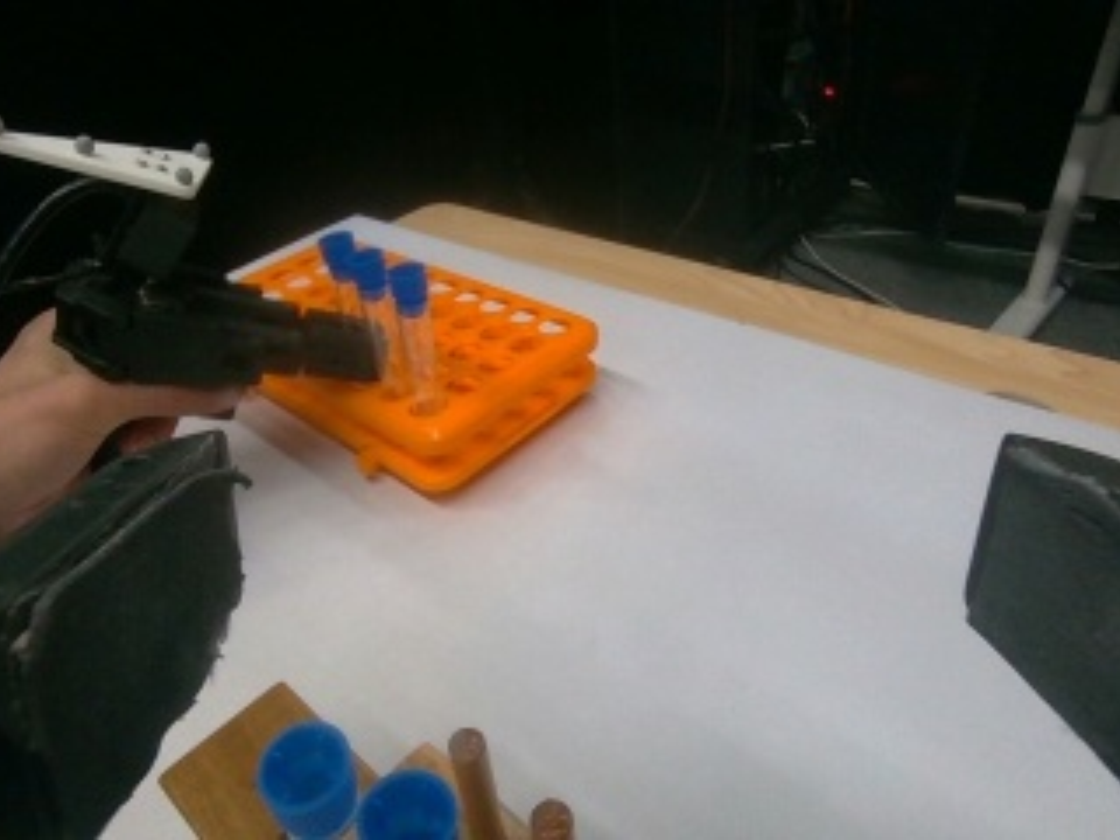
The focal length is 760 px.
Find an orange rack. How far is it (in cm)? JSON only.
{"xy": [516, 344], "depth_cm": 39.6}
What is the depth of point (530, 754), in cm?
26.1
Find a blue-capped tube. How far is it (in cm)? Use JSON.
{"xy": [407, 271], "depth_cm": 31.3}
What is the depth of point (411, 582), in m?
0.332
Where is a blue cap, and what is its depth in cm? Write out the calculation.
Position in the image: (306, 768)
Endpoints: (260, 778), (355, 778)
Size in pixels = 355 - 260 = 95 px
True size ~ 1.6 cm
Distance = focal length * true size / size in pixels = 760 * 1.6 / 95 = 12.8 cm
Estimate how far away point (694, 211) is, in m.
1.658
